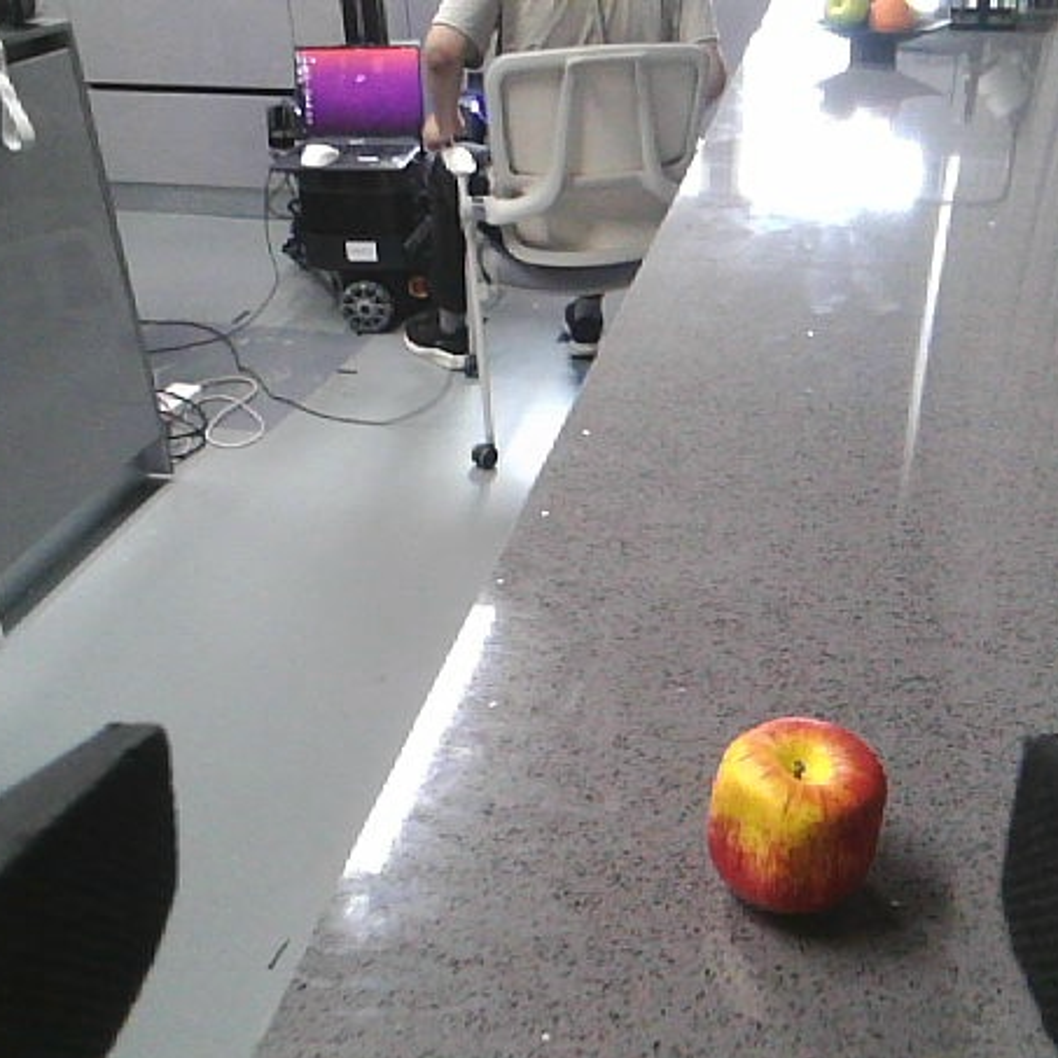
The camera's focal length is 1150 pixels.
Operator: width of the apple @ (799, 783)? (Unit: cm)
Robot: 6.6 cm
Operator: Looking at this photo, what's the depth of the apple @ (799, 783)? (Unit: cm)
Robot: 44.7 cm
